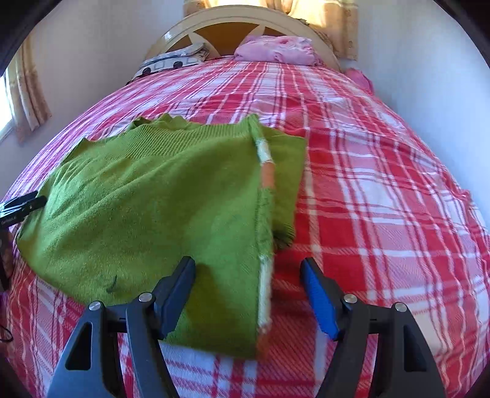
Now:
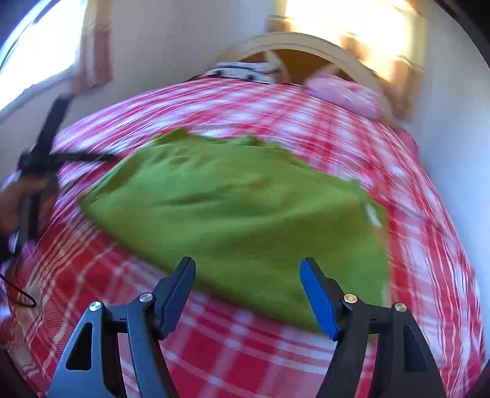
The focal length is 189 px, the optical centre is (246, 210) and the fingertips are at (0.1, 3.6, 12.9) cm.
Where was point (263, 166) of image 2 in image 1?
[134, 145]
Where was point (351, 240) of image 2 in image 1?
[215, 194]
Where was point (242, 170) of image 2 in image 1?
[112, 157]
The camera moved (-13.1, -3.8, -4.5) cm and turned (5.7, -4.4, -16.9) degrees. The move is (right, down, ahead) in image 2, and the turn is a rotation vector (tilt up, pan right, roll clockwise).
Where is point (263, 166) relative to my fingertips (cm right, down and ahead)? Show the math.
Same point in image 1: (134, 145)
Lens distortion: too large to triangulate
Estimated depth ≈ 27.6 cm
Right of the camera ≈ 2.6 cm
Down from the camera ≈ -6.6 cm
From the fingertips = (right, down, depth) - fingertips = (2.6, -6.6, 27.6) - (0.1, 3.6, 12.9) = (2.5, -10.2, 14.7) cm
Is that point where the fingertips would close? no
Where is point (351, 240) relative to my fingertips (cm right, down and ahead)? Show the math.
Same point in image 1: (215, 194)
Lens distortion: too large to triangulate
Estimated depth ≈ 19.1 cm
Right of the camera ≈ 12.2 cm
Down from the camera ≈ 3.4 cm
From the fingertips = (right, down, depth) - fingertips = (12.2, 3.4, 19.1) - (0.1, 3.6, 12.9) = (12.1, -0.2, 6.2) cm
Is that point where the fingertips would close? no
